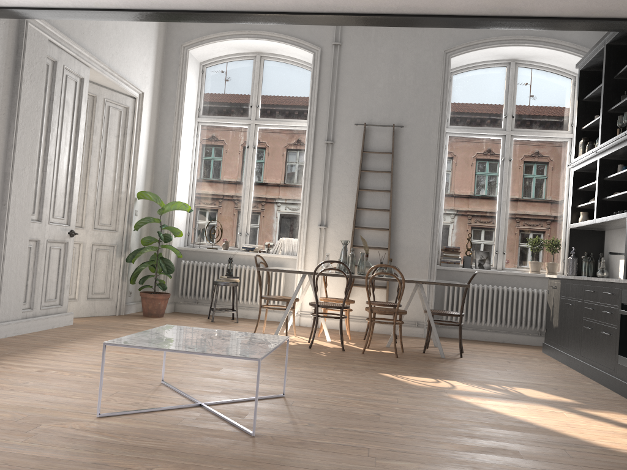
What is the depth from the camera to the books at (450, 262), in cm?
745.5
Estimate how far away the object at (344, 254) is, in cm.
633.7
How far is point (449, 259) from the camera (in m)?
7.457
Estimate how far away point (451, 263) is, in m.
7.442
